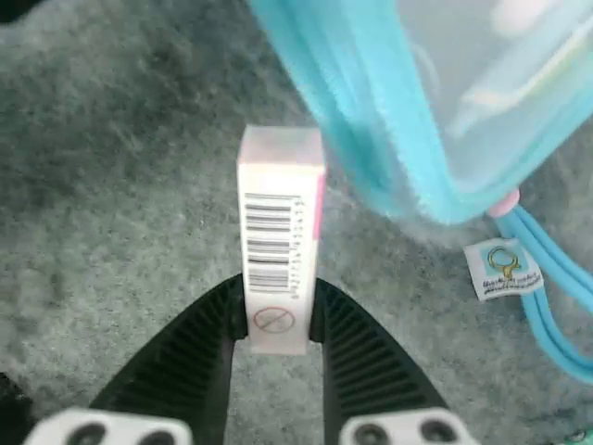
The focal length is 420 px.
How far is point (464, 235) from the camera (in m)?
0.188
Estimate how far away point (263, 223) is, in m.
0.100
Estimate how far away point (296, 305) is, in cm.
11.5
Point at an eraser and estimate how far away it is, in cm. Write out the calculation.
Location: (279, 233)
Edge pixels: (241, 239), (318, 242)
Size in the image = √((318 - 241)² + (242 - 239)²) = 77 px
Actual size ≈ 1.9 cm
Depth = focal length × actual size / size in the image = 420 × 1.9 / 77 = 10.4 cm
